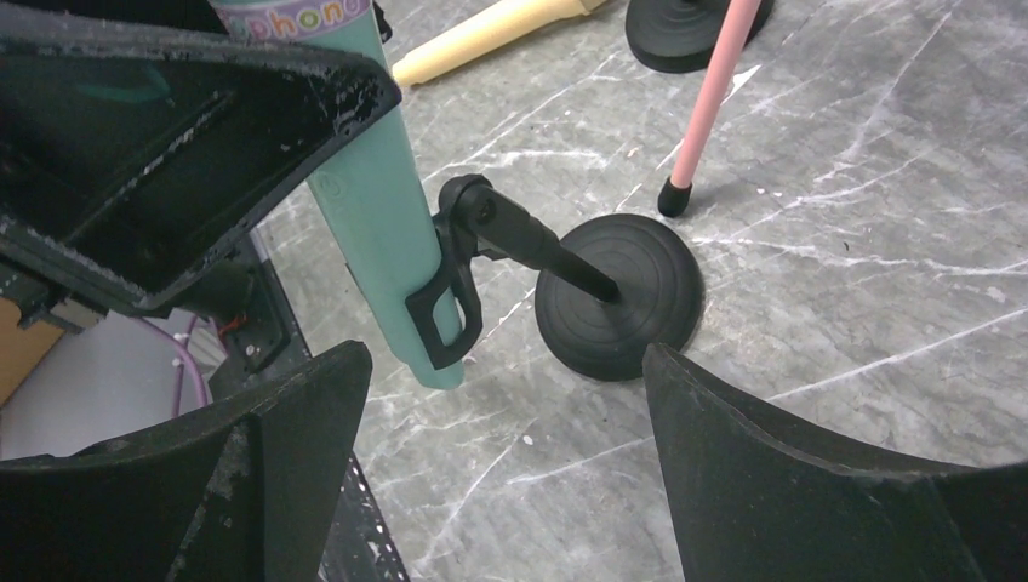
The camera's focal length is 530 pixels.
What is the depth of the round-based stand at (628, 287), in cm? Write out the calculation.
True size ≈ 11.4 cm
Edges: (546, 345), (686, 247)
Size in pixels = √((686 − 546)² + (345 − 247)²) = 171 px
Distance from the camera = focal length × true size / size in pixels = 530 × 11.4 / 171 = 35.3 cm
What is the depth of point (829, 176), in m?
0.322
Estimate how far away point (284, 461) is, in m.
0.099
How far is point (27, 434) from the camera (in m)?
0.720
